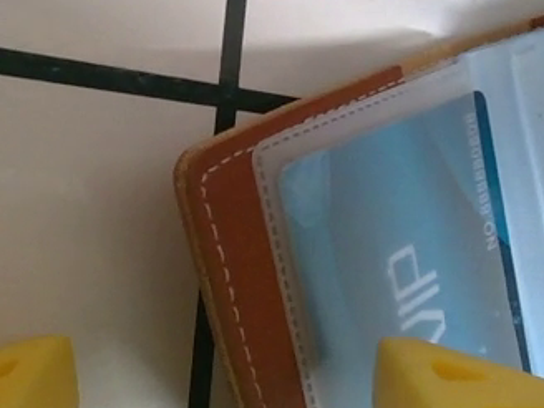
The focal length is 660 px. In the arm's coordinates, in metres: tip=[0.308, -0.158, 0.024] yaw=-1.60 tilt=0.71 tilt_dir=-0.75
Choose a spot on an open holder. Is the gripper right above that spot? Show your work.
Open holder: at (244, 276)
Spot straight below the gripper: (213, 360)
Gap right in the image ≈ 0.003 m
Gap up in the image ≈ 0.013 m
Image right, in the arm's axes = (cos(yaw), sin(yaw)) = (cos(-1.60), sin(-1.60)) = (-0.029, -1.000)
Image up, in the arm's axes = (-sin(yaw), cos(yaw)) = (1.000, -0.029)
Move = gap right × image right + gap up × image up = 0.003 × (-0.029, -1.000) + 0.013 × (1.000, -0.029) = (0.013, -0.003) m
Target = tip + move = (0.308, -0.158) + (0.013, -0.003) = (0.321, -0.161) m
Length of the move = √(0.013² + (-0.003)²) = 0.013 m
Lined up (within 0.02 m)? 0.013 < 0.02, so yes
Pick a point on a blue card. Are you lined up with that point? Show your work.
Blue card: at (402, 257)
Spot straight below the gripper: (213, 360)
Gap right in the image ≈ 0.035 m
Gap up in the image ≈ 0.013 m
Image right, in the arm's axes = (cos(yaw), sin(yaw)) = (cos(-1.60), sin(-1.60)) = (-0.029, -1.000)
Image up, in the arm's axes = (-sin(yaw), cos(yaw)) = (1.000, -0.029)
Move = gap right × image right + gap up × image up = 0.035 × (-0.029, -1.000) + 0.013 × (1.000, -0.029) = (0.012, -0.035) m
Target = tip + move = (0.308, -0.158) + (0.012, -0.035) = (0.320, -0.193) m
Length of the move = √(0.012² + (-0.035)²) = 0.037 m
Lined up (within 0.02 m)? 0.037 ≥ 0.02, so no
